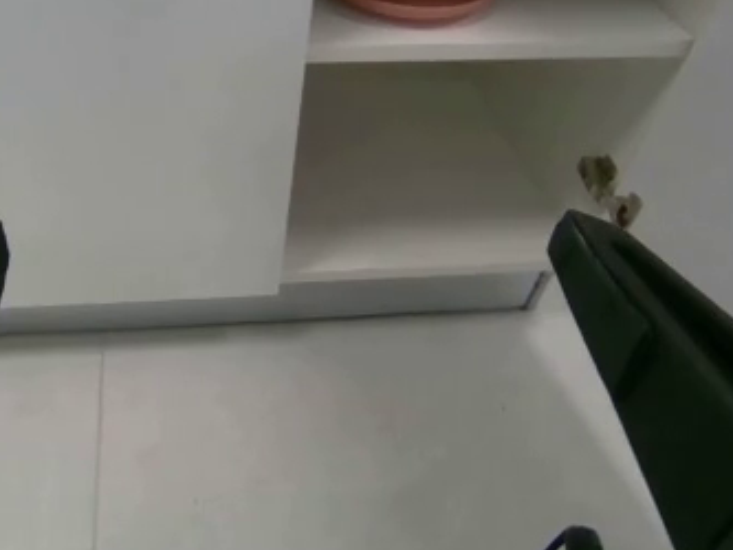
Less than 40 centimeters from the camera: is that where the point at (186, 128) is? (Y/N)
N.

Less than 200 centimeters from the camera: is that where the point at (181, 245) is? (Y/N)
Y.

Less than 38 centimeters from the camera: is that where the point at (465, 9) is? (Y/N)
N.

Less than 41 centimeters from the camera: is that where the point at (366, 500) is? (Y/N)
N.

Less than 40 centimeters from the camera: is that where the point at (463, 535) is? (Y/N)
N.

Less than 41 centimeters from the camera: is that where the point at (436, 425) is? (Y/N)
N.

